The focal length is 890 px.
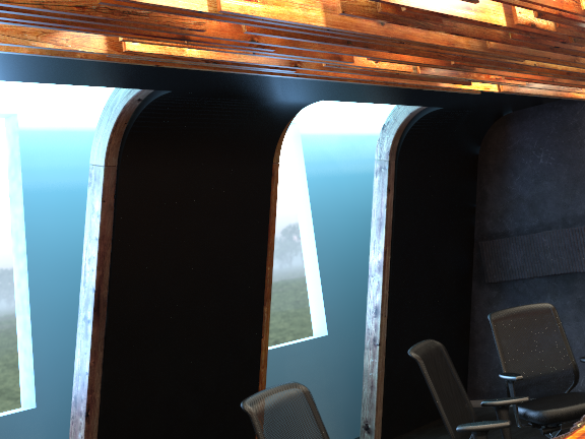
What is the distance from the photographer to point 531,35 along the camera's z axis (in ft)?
17.2

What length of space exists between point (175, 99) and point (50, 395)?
2.55 m

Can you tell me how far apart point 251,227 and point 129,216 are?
123 centimetres

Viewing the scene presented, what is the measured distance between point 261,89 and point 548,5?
2.42 meters

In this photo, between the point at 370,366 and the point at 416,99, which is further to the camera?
the point at 370,366

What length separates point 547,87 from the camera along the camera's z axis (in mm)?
7452

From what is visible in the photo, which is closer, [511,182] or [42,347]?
[42,347]

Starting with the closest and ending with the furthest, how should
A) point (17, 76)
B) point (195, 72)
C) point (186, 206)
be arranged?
point (17, 76) < point (195, 72) < point (186, 206)

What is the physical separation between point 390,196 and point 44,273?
3345 millimetres

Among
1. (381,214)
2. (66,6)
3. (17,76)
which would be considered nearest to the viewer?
(66,6)

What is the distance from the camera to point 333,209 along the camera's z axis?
32.5ft

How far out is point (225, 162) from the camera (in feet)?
23.5

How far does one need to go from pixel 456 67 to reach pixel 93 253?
2.83m

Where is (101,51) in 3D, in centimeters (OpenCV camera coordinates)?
(-93, -81, 432)

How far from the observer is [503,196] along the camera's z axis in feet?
32.1

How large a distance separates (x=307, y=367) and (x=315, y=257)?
1101 mm

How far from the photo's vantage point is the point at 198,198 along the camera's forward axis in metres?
7.02

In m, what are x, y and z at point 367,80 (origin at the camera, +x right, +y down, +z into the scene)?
(0.50, -0.93, 6.00)

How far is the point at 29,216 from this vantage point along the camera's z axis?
7.27 meters

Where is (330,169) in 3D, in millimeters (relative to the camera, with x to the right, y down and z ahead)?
(420, -554, 9960)

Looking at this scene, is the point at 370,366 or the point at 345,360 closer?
the point at 370,366

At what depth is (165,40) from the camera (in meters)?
4.26

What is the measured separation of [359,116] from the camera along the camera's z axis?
10.5m
